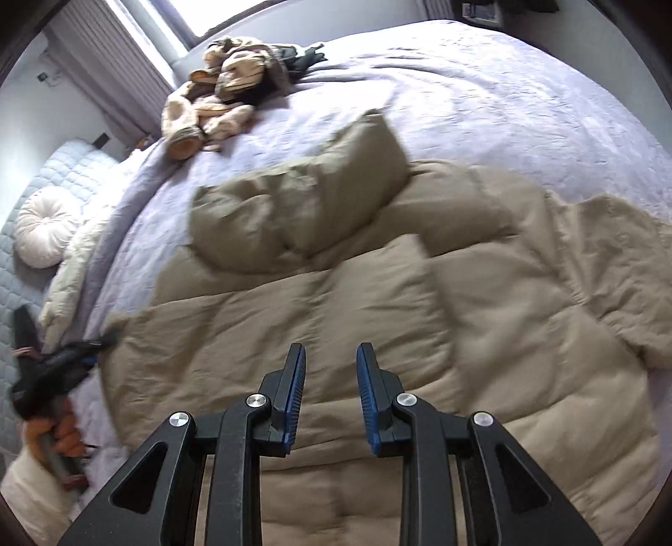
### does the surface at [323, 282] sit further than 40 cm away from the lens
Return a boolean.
False

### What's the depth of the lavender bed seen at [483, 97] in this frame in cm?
26.9 cm

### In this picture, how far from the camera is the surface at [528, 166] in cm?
19.1 cm

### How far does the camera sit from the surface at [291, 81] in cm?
47.9 cm

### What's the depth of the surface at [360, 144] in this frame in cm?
18.0 cm

